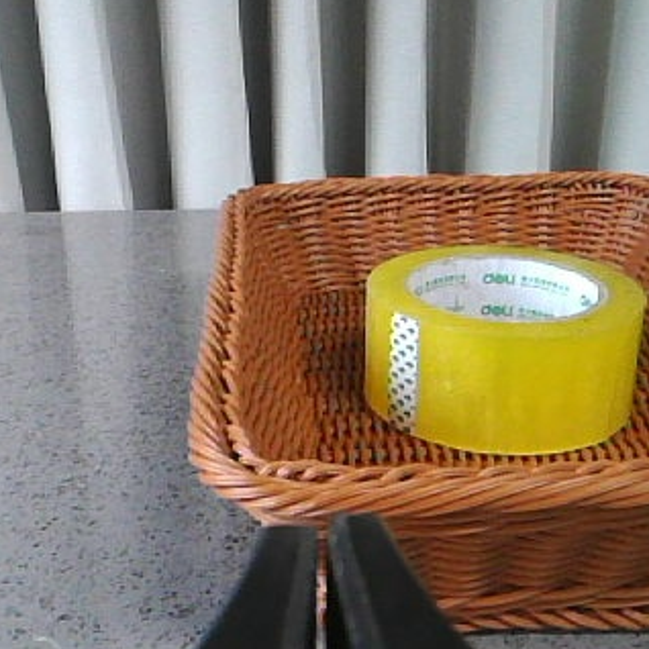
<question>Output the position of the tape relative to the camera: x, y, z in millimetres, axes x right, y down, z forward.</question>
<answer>(58, 5, 362)</answer>
